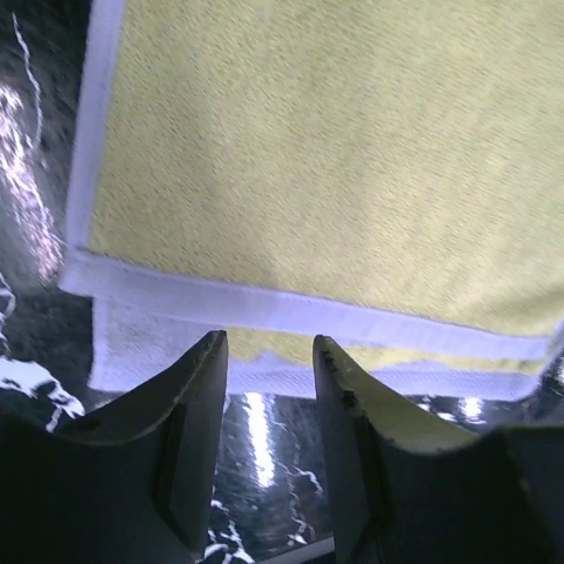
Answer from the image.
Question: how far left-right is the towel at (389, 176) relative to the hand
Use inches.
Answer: right: 1.8

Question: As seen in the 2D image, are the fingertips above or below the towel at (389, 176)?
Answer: below

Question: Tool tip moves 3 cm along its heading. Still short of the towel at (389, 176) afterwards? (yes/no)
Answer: yes

